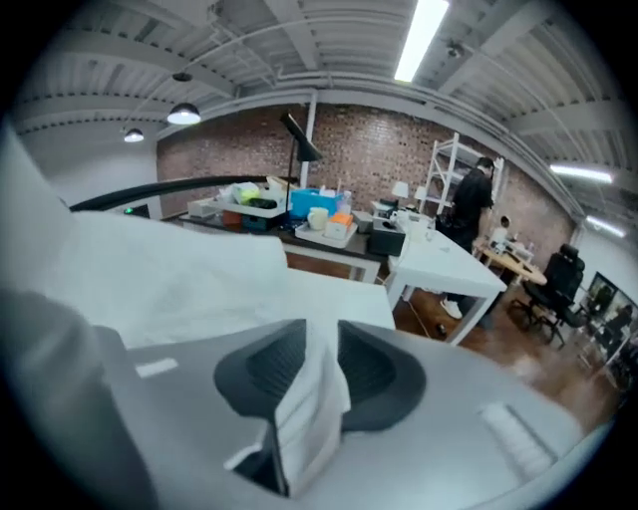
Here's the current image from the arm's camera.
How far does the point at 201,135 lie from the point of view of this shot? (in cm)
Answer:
262.0
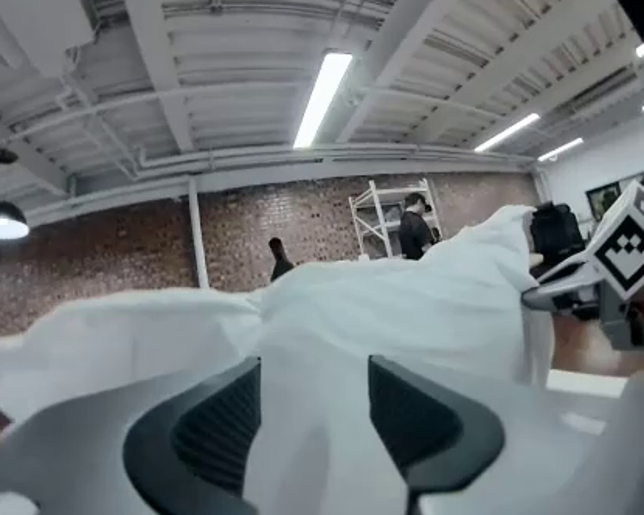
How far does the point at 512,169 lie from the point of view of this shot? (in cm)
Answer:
474.4
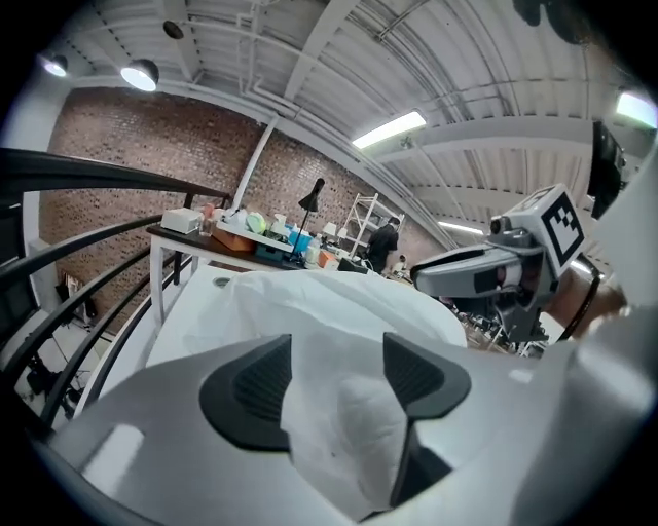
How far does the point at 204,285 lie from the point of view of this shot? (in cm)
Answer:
32.5
